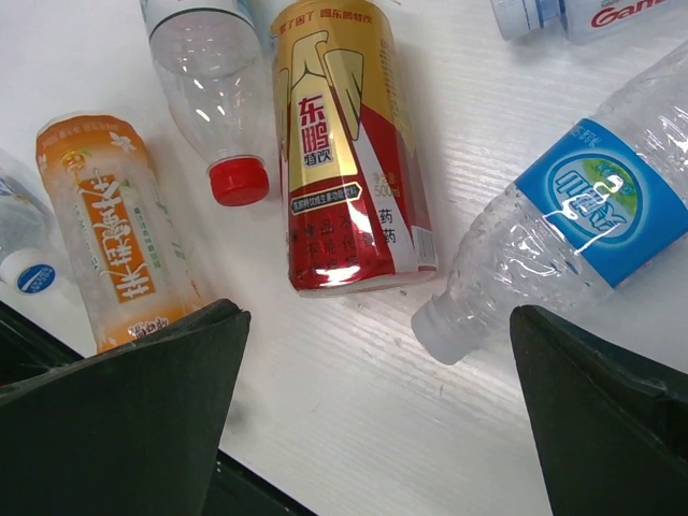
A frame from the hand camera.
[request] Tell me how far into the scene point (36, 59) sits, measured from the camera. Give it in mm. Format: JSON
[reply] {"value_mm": 421}
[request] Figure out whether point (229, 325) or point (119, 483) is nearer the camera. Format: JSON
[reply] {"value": "point (119, 483)"}
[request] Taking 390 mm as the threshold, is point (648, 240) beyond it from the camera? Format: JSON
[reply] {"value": false}
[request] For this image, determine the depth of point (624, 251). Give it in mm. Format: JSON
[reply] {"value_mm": 163}
